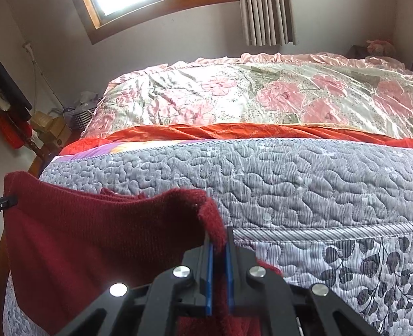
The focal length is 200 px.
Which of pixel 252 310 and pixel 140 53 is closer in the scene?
pixel 252 310

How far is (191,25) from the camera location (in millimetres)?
1147

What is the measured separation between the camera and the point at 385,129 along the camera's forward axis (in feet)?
1.62

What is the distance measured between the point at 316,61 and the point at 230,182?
2.922ft

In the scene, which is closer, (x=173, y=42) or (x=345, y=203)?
(x=345, y=203)

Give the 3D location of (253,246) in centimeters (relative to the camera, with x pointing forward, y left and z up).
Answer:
(22.1, -5.5, -9.2)

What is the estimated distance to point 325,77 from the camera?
0.72m

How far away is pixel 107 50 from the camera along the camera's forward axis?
1.33m

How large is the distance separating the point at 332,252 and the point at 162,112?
0.85m

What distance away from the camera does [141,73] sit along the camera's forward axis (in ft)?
3.48

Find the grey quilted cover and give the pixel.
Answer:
(316, 185)

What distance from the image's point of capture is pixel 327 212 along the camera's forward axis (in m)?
0.20

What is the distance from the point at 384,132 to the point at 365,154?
0.50m

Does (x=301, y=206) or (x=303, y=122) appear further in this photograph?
(x=303, y=122)

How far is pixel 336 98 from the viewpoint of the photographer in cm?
64.5

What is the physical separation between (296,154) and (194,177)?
14.4 centimetres

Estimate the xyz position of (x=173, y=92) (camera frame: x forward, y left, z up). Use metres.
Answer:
(0.948, 0.169, 0.375)

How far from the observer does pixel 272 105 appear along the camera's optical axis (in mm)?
727
